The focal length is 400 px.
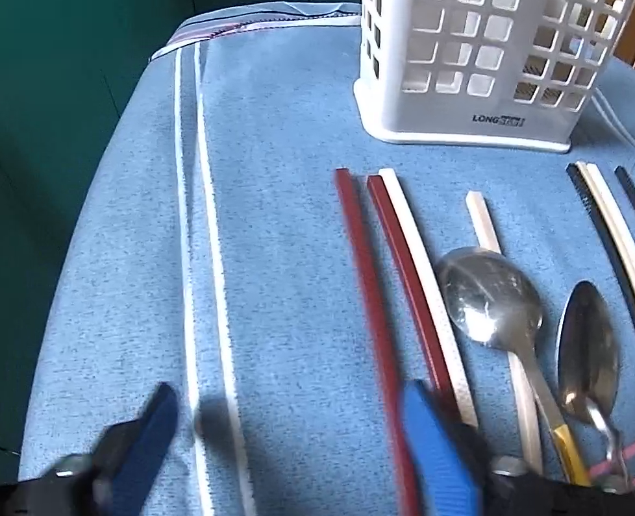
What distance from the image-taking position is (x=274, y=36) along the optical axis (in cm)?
26.8

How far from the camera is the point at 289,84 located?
0.232 meters

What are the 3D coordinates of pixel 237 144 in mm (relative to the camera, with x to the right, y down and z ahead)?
(-41, -60, 199)

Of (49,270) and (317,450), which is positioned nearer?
(317,450)

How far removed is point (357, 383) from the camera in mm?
130

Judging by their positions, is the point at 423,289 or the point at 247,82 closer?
the point at 423,289

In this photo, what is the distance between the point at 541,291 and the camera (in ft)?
0.511

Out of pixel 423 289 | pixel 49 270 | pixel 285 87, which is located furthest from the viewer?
pixel 49 270

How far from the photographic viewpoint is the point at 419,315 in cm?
14.3

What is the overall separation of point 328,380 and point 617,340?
13.4 centimetres

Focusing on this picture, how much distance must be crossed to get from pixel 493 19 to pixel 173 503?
0.749 ft

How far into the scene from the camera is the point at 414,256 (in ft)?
0.520

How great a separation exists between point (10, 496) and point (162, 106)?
0.222 m

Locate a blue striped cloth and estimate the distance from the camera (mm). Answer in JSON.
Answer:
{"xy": [289, 293], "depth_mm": 150}

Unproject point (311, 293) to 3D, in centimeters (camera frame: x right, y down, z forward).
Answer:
(-0.2, 1.3, 15.1)

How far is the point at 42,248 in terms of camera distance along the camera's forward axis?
1.854 feet

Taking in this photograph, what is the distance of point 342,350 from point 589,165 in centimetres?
19.3

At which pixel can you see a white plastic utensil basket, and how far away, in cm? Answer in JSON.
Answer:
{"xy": [491, 33], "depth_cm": 15.0}

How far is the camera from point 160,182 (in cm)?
18.3
